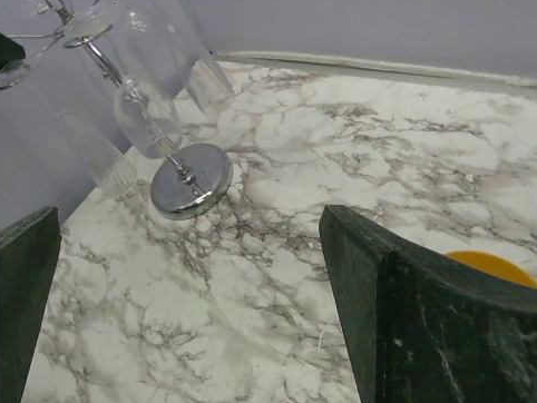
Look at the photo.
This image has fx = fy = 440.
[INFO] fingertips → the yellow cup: 24.9 cm
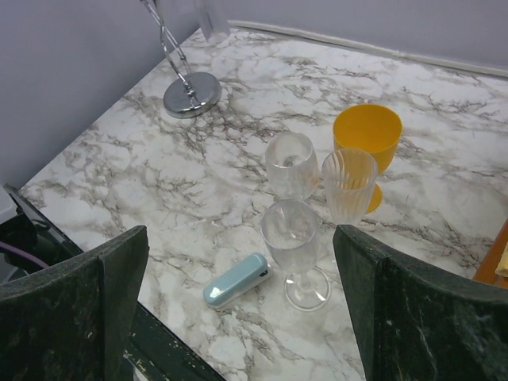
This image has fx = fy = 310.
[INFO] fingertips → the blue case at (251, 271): 30.6 cm
